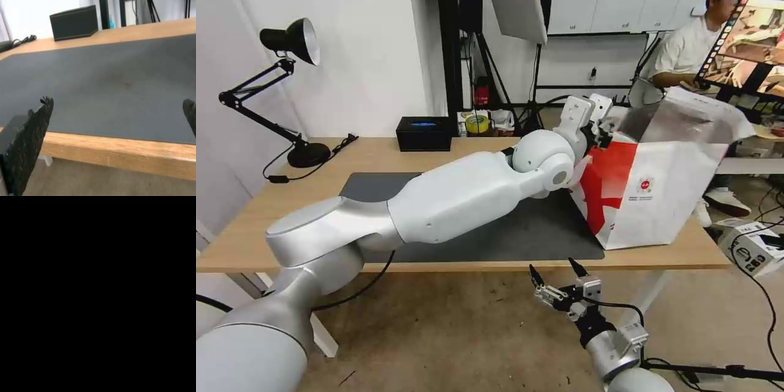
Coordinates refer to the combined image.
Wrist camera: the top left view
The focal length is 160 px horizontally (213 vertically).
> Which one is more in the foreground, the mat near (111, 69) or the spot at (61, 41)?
the mat near (111, 69)
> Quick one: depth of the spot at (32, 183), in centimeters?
120.1 cm
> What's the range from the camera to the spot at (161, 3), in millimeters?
2618 mm
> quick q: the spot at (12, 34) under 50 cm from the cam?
no
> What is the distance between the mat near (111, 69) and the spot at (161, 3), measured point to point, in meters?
2.711 m
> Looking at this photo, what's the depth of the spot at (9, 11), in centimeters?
100.7 cm
